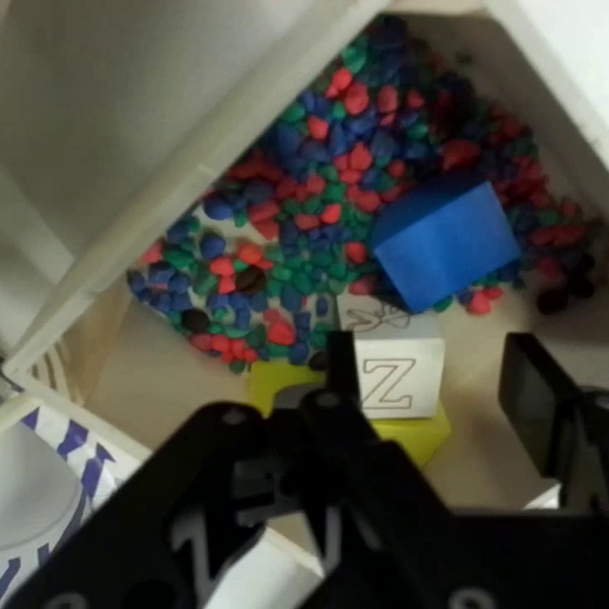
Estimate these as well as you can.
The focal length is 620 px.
(1) Does the width of the blue block at (442, 242) exceed 7 cm? Answer yes or no.
Solution: No
